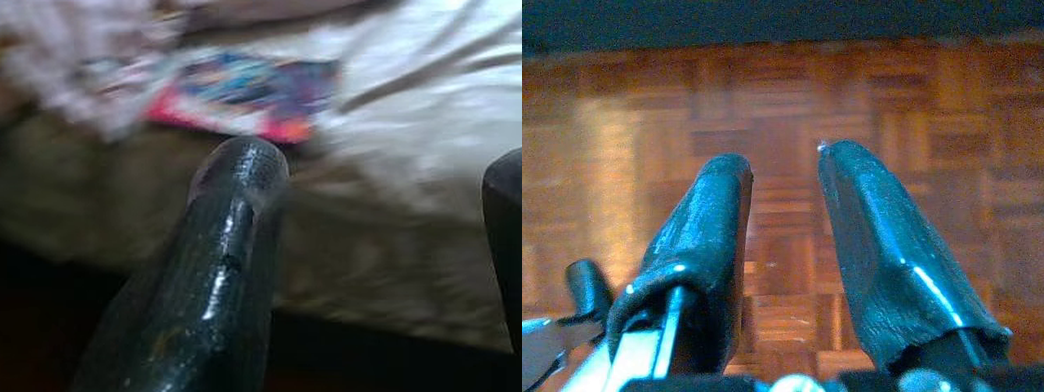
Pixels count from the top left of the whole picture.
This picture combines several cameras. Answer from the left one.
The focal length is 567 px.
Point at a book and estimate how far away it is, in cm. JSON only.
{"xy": [245, 95], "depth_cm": 68.3}
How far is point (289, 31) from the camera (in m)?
0.814
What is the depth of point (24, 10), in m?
0.707
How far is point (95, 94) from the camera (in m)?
0.681
